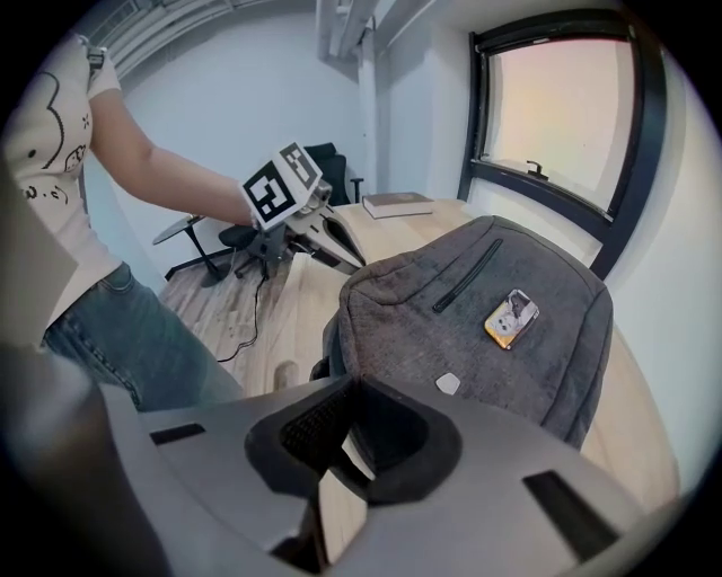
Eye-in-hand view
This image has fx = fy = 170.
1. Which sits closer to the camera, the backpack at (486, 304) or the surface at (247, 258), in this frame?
The closer one is the backpack at (486, 304).
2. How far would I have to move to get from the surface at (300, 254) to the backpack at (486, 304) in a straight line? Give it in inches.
Best guess: 15.3 inches.
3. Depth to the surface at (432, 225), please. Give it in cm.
It's roughly 47.7 centimetres from the lens.
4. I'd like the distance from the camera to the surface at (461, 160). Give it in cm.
It's 80.1 centimetres away.
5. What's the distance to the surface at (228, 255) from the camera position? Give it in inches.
It's roughly 77.8 inches from the lens.
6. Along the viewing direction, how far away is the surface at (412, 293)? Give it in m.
Depth: 0.215 metres.
